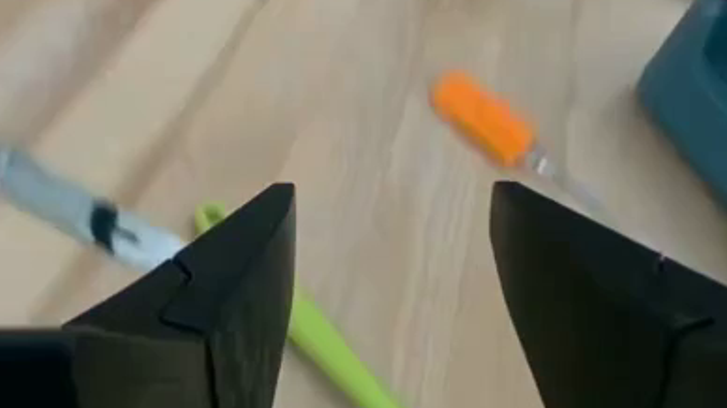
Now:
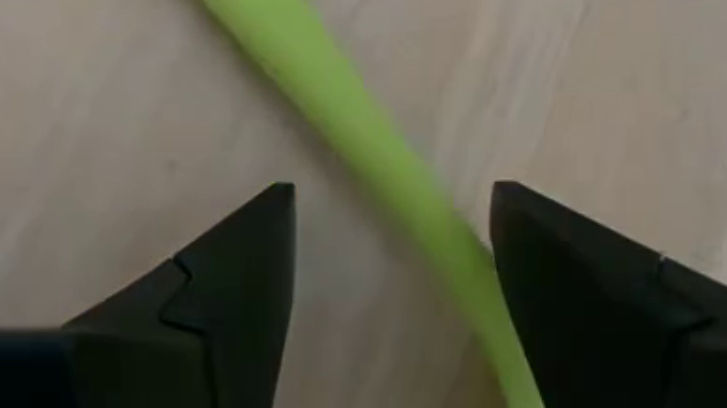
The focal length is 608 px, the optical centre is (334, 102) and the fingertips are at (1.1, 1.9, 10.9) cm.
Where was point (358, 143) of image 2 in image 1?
[356, 385]
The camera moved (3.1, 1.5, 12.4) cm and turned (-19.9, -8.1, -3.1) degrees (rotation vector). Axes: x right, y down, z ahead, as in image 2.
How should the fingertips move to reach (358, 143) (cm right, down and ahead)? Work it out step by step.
Same point in image 1: (356, 385)
Lens distortion: small
Without the rotation = (356, 385) rotated by (19.9, 8.1, 3.1) degrees = (429, 161)
Disparity in x = 429 - 358 = 71 px
Pixels from centre = 429 - 334 = 95 px
Depth = (focal length * move right - pixels from centre * move ahead) / disparity = (608 * 3.1 - 95 * 12.4) / 71 = (1884.8 - 1178) / 71 = 706.8 / 71 = 10.0 cm
Right of the camera = (x - centre x) * depth / focal length = (358 - 334) * 10.0 / 608 = 0.4 cm
Down from the camera = (y - centre y) * depth / focal length = (143 - 102) * 10.0 / 608 = 0.7 cm
From the fingertips = (right, down, depth) - fingertips = (0.4, 0.7, 10.0) - (1.1, 1.9, 10.9) = (-0.7, -1.2, -0.9) cm
Between the fingers? maybe
